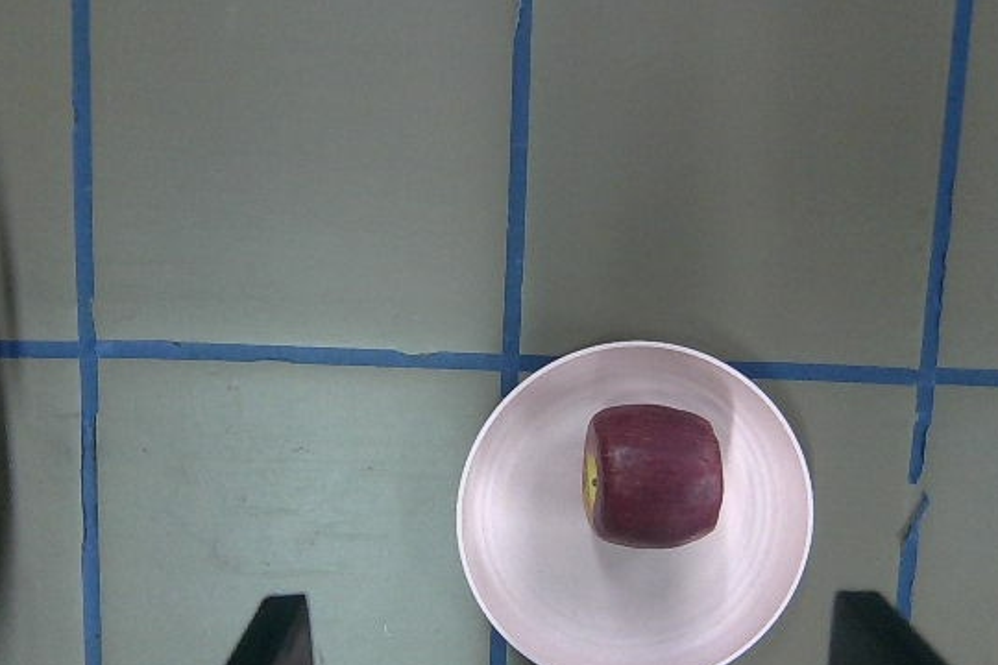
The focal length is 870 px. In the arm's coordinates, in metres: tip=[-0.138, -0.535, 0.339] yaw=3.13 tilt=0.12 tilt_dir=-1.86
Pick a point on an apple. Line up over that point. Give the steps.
Apple: pixel (653, 484)
Where the gripper would land: (522, 423)
Error right in the image ≈ 0.061 m
Error up in the image ≈ -0.023 m
Image right, in the arm's axes = (cos(yaw), sin(yaw)) = (cos(3.13), sin(3.13)) = (-1.000, 0.012)
Image up, in the arm's axes = (-sin(yaw), cos(yaw)) = (-0.012, -1.000)
Move = error right * image right + error up * image up = 0.061 * (-1.000, 0.012) + (-0.023) * (-0.012, -1.000) = (-0.061, 0.024) m
Goal = tip + move = (-0.138, -0.535) + (-0.061, 0.024) = (-0.199, -0.511) m
Distance to move = sqrt((-0.061)^2 + 0.024^2) = 0.066 m
Lined up before moving (within 0.02 m)? 0.066 >= 0.02, so no
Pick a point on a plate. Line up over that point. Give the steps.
Plate: pixel (616, 617)
Where the gripper would land: (522, 423)
Error right in the image ≈ 0.053 m
Error up in the image ≈ -0.115 m
Image right, in the arm's axes = (cos(yaw), sin(yaw)) = (cos(3.13), sin(3.13)) = (-1.000, 0.012)
Image up, in the arm's axes = (-sin(yaw), cos(yaw)) = (-0.012, -1.000)
Move = error right * image right + error up * image up = 0.053 * (-1.000, 0.012) + (-0.115) * (-0.012, -1.000) = (-0.052, 0.116) m
Goal = tip + move = (-0.138, -0.535) + (-0.052, 0.116) = (-0.190, -0.419) m
Distance to move = sqrt((-0.052)^2 + 0.116^2) = 0.127 m
Lined up before moving (within 0.02 m)? 0.127 >= 0.02, so no
